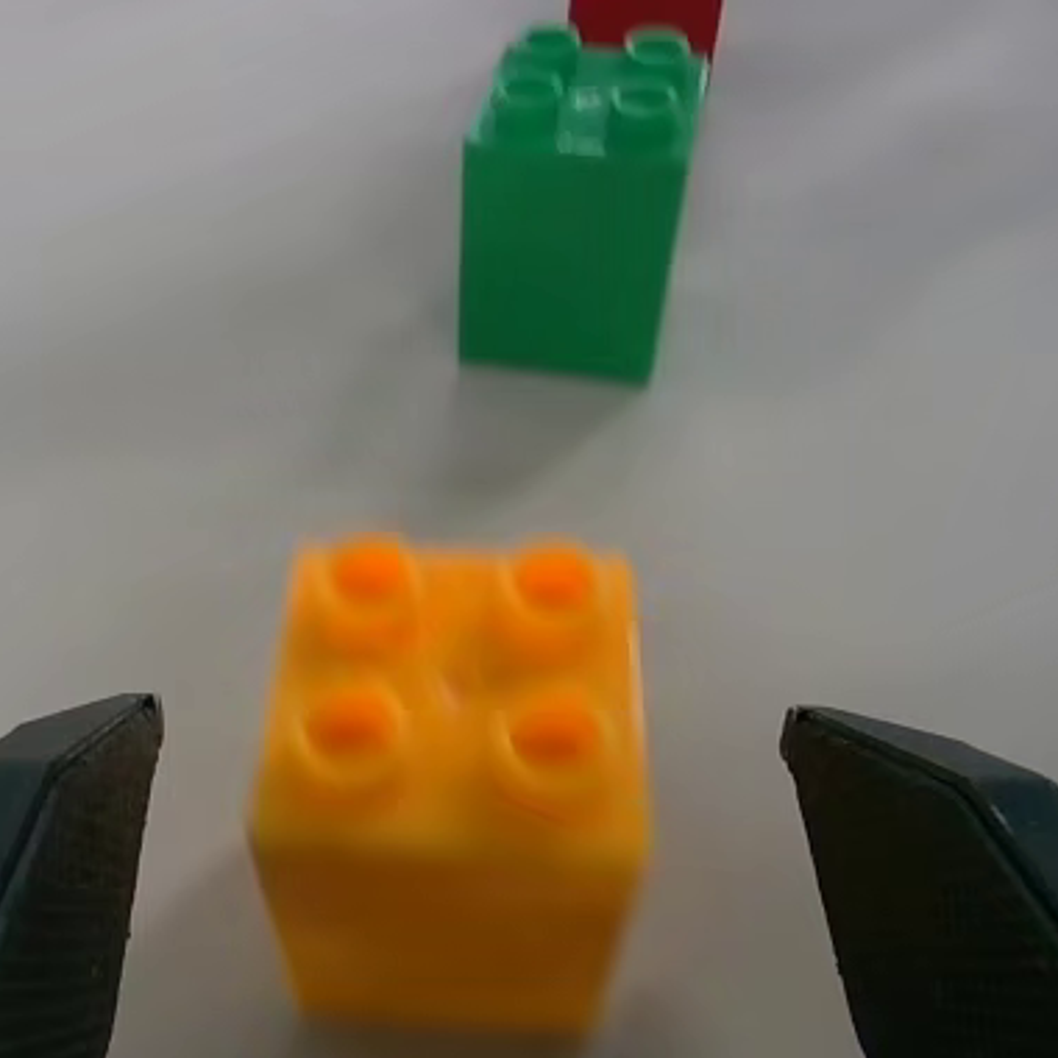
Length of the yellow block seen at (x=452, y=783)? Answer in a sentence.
I'd put the yellow block seen at (x=452, y=783) at 4.5cm.
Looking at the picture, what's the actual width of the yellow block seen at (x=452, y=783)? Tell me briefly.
Probably around 2.9cm.
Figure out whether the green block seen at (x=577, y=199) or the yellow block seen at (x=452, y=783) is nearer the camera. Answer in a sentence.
The nearer one is the yellow block.
